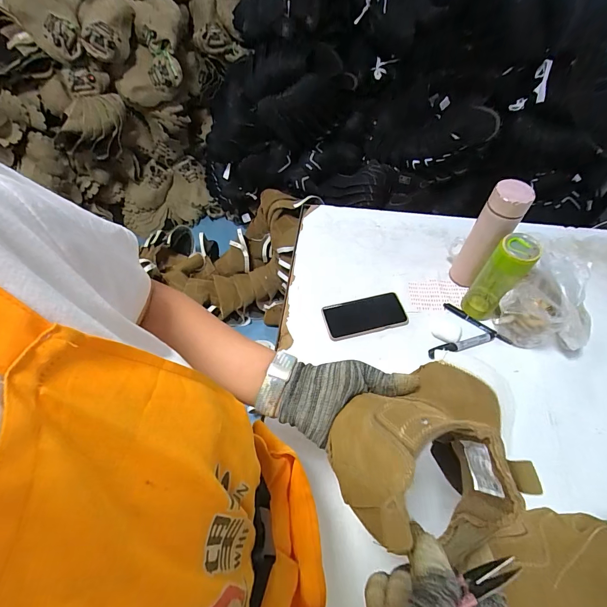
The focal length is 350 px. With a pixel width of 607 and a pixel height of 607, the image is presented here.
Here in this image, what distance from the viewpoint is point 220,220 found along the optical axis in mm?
2117

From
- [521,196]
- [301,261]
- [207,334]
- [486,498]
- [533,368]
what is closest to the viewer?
[486,498]

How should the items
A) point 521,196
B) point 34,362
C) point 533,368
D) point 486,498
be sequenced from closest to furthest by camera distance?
point 34,362 → point 486,498 → point 521,196 → point 533,368

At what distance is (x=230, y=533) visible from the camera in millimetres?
258

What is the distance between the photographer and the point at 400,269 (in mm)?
824

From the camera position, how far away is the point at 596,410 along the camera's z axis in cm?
63.4

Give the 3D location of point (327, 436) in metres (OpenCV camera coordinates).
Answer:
(0.024, 0.130, 0.346)

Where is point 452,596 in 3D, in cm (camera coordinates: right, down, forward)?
(8.5, 16.6, 20.1)

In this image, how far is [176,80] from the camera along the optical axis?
1.63m

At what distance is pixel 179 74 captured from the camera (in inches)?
64.22

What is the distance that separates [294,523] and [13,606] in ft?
1.00

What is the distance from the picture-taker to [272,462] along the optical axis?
15.21 inches

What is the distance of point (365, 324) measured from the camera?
0.72 metres

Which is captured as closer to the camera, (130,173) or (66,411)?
(66,411)

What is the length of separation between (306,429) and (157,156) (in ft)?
6.66

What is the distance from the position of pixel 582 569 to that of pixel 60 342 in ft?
1.81

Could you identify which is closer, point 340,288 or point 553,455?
point 553,455

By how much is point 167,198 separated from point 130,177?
208 mm

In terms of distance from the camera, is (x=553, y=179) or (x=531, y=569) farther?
(x=553, y=179)

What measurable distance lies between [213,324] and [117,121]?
175.9 cm

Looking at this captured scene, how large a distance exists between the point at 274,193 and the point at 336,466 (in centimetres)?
148.7

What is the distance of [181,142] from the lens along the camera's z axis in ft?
6.11

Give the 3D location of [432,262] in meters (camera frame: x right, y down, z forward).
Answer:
(0.300, -0.095, 0.822)
